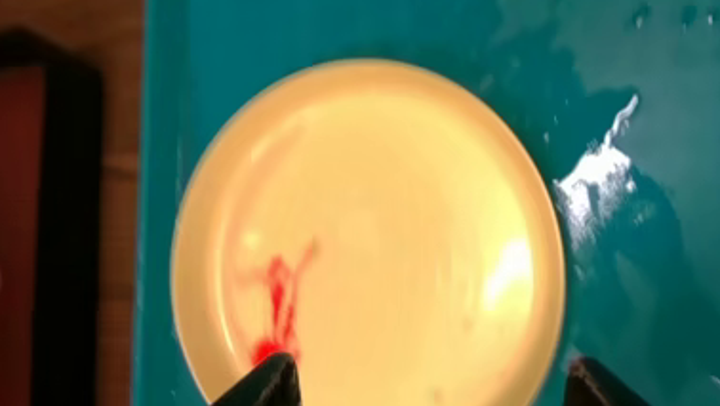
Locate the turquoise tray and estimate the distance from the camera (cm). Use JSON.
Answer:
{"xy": [661, 14], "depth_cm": 24.5}

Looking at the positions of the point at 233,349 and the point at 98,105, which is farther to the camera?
the point at 98,105

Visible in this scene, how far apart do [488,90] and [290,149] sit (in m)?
0.103

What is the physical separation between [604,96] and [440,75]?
7.5 centimetres

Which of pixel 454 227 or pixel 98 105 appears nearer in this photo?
pixel 454 227

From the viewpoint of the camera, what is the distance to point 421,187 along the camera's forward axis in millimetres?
283

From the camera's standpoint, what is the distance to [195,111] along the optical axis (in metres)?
0.341

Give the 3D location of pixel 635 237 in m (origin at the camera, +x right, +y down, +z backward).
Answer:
(0.114, 0.014, -0.245)

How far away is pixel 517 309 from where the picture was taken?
10.27 inches

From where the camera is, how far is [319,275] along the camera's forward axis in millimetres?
302

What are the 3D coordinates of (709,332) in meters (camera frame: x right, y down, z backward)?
(0.137, 0.051, -0.232)

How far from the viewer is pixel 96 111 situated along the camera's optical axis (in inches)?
14.15

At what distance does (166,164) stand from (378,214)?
123 millimetres

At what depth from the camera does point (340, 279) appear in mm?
297

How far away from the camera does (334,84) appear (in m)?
0.302

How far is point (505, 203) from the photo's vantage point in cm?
26.5

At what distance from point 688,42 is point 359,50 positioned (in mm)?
151

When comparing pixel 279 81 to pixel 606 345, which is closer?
pixel 606 345
